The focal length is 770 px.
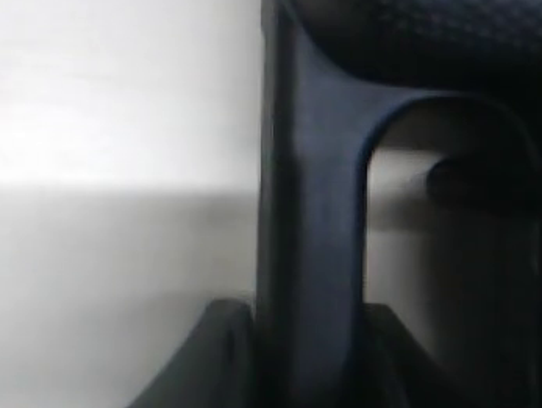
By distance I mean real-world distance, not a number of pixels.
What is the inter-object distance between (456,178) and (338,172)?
0.033 m

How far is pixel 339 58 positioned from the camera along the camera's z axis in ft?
0.355

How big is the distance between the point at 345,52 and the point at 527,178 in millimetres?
34

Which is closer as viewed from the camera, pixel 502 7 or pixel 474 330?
pixel 502 7

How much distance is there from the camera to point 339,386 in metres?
0.104

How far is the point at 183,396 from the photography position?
87 mm

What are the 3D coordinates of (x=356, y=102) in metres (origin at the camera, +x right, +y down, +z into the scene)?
(0.012, -0.015, 0.109)

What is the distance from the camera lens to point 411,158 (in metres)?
0.149

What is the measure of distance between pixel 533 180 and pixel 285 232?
0.038m

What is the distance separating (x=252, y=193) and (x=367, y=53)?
5.4cm

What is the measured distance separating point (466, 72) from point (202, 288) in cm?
7.0

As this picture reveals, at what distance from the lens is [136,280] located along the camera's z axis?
0.151 m

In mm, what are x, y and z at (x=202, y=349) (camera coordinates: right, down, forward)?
(-9, 18, 99)

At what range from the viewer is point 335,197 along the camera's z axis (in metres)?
0.107

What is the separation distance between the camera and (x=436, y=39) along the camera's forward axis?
0.103 m

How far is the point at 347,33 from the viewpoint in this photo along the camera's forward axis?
4.11 inches

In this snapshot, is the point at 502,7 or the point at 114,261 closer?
the point at 502,7

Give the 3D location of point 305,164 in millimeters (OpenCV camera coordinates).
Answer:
(5, -5, 107)

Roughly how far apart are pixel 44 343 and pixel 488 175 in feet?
0.287

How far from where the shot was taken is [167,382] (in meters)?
0.091
